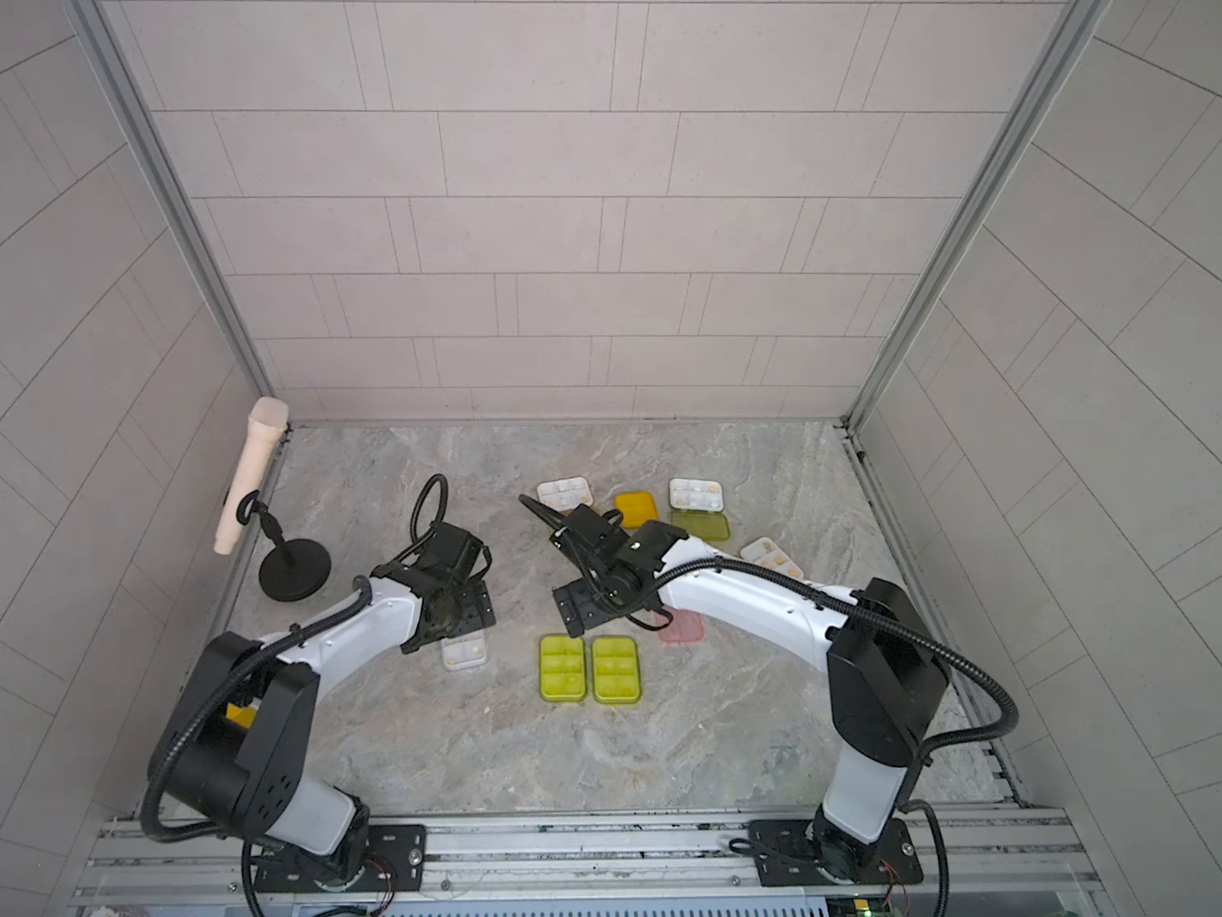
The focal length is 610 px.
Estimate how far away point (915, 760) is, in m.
0.47
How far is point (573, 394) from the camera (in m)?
1.21
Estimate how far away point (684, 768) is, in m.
0.81
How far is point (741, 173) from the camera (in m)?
0.90
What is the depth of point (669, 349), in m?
1.15
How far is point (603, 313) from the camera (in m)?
1.08
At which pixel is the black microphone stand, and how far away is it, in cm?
(297, 564), 101.3 cm
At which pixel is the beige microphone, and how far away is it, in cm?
(268, 417), 79.4 cm
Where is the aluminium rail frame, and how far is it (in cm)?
(474, 860), 74.3 cm
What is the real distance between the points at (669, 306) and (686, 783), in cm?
75.4
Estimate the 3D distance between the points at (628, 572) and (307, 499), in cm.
70.6
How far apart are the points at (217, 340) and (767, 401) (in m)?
1.05
